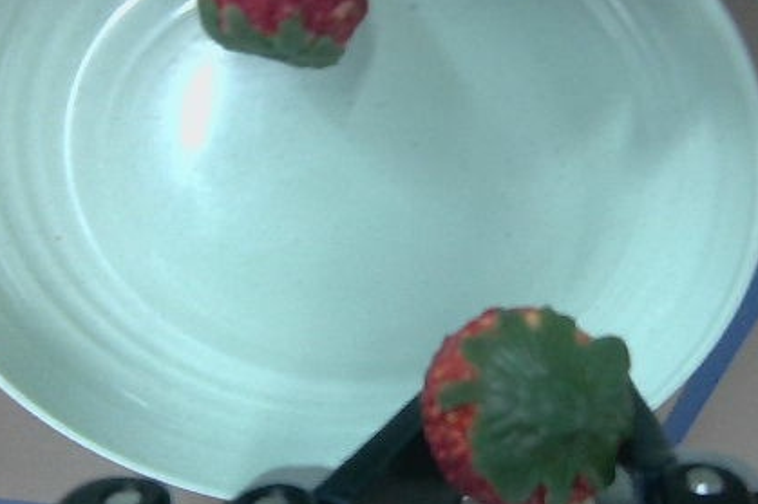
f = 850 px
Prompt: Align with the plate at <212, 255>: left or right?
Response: Left, that's it.

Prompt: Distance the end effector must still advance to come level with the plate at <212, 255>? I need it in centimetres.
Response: 6 centimetres in the pointing direction.

